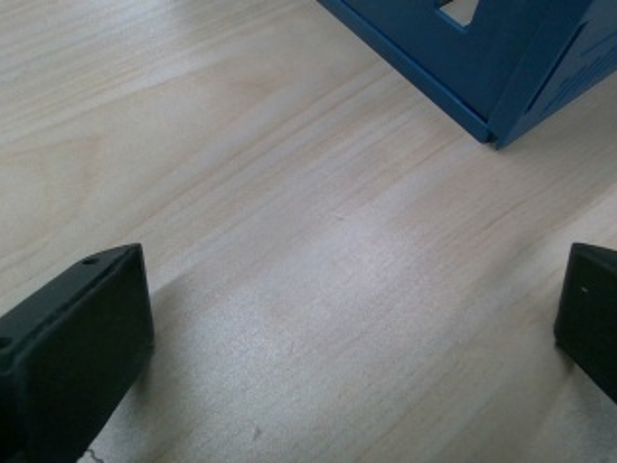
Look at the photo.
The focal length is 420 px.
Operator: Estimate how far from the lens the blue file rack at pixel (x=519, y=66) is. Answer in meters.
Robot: 0.100 meters
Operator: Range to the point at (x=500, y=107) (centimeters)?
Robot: 11.2 centimeters
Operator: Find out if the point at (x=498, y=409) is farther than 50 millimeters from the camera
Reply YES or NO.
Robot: YES
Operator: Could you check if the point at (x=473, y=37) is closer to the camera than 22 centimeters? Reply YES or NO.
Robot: YES
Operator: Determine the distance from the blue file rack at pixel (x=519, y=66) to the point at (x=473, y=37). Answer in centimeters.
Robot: 1.5 centimeters
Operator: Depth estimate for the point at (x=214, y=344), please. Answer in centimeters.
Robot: 10.1 centimeters
